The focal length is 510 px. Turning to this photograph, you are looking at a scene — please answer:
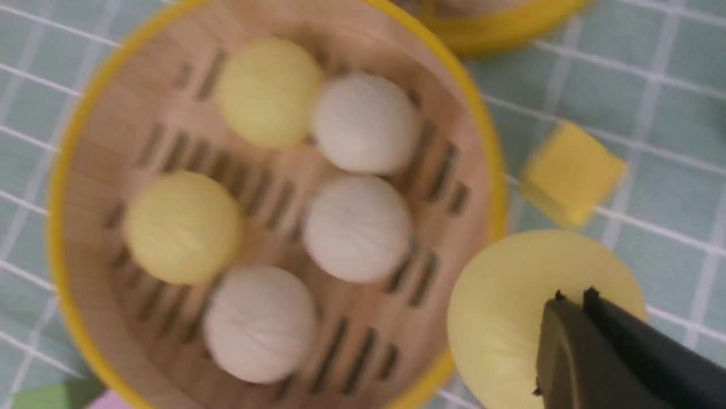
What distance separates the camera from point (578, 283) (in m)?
0.119

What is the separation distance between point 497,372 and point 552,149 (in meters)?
0.159

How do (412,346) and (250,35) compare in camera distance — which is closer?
(412,346)

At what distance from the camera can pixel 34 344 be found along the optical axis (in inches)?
12.70

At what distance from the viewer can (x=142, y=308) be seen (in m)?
0.273

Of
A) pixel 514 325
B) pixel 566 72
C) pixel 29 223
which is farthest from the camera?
pixel 29 223

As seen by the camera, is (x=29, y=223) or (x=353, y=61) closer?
(x=353, y=61)

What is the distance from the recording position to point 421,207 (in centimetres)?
26.0

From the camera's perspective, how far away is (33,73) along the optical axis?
362 millimetres

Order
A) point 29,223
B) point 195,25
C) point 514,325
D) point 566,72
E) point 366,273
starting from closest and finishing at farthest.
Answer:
point 514,325
point 366,273
point 195,25
point 566,72
point 29,223

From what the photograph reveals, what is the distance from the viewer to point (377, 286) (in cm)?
25.7

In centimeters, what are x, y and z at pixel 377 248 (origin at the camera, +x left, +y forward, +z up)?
(-0.2, 23.2, -1.6)

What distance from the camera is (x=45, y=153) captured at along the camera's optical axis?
0.347 meters

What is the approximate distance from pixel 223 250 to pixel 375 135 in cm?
9.2

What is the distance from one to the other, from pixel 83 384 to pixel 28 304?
87 mm

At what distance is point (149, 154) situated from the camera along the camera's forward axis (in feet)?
0.945

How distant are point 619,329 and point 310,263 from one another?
188 millimetres

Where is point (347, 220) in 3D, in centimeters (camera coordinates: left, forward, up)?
(1.2, 23.5, -0.3)

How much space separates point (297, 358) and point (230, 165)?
0.114m

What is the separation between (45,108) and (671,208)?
0.396m

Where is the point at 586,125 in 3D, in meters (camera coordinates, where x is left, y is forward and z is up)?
(-0.118, 0.285, 0.049)

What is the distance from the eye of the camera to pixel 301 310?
0.777 ft
